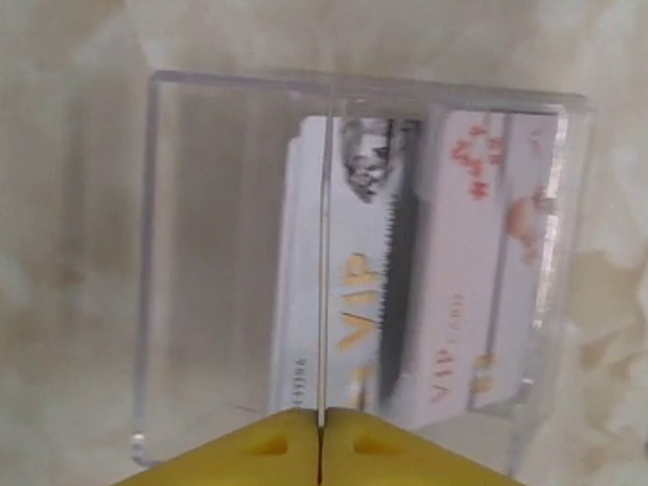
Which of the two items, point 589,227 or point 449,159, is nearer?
point 449,159

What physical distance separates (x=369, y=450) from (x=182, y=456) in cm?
2.1

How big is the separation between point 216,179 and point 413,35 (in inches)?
3.09

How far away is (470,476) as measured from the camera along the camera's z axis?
0.245 feet

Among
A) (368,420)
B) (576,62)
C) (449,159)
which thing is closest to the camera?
(368,420)

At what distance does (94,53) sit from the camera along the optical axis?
0.751 ft

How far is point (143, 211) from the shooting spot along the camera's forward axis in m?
0.239

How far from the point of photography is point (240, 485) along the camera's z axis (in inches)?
2.88

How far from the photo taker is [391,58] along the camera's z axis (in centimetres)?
21.8

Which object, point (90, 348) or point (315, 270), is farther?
point (90, 348)

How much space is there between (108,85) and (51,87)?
2.0 cm

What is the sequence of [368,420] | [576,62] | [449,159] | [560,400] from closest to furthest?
1. [368,420]
2. [449,159]
3. [576,62]
4. [560,400]

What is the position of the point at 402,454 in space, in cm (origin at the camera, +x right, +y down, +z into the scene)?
(0.9, 2.3, 8.0)

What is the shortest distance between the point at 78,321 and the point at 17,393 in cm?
3.8

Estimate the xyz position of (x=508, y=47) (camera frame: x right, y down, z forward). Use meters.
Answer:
(0.056, -0.060, 0.213)

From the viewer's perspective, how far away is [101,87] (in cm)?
23.1

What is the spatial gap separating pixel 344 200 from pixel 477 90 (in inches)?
2.56

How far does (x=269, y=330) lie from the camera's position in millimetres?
243

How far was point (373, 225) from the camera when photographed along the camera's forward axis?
190mm

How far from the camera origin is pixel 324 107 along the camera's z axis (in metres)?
0.222

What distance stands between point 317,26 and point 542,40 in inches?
2.72

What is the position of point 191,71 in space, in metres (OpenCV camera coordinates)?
(-0.043, -0.056, 0.226)
